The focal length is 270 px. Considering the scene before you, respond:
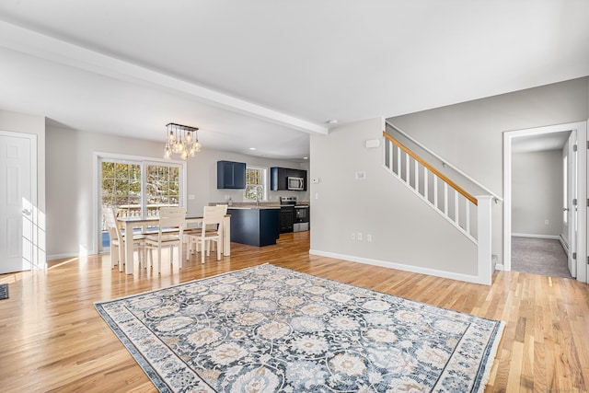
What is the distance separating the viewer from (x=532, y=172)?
756cm

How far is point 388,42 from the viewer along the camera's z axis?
2.33 meters

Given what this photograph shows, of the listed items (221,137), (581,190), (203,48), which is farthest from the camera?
(221,137)

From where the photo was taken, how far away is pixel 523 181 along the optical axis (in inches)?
304

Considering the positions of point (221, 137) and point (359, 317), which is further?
point (221, 137)

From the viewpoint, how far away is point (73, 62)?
239cm

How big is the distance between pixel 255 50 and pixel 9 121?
426cm

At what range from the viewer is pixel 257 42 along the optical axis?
92.0 inches

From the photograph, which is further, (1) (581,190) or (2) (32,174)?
(2) (32,174)

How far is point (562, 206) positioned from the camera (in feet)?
23.2

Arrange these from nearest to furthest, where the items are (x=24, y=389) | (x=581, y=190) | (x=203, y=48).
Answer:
(x=24, y=389) → (x=203, y=48) → (x=581, y=190)

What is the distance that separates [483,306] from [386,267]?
165cm

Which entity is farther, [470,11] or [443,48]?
[443,48]

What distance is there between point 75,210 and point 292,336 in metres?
5.30

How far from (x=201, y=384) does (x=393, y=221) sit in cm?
353

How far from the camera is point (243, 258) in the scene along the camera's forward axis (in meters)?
5.00

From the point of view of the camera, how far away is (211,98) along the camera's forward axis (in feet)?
11.0

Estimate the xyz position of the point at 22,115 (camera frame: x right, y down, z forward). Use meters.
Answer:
(-4.16, -1.24, 4.20)

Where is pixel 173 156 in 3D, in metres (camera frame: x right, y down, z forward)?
(-2.87, -0.96, 6.50)

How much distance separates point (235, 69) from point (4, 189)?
4.07 meters

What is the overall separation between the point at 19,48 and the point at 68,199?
12.8ft

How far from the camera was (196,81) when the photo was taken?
3086 millimetres

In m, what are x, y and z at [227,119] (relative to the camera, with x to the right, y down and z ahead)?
(-1.11, -1.28, 4.55)
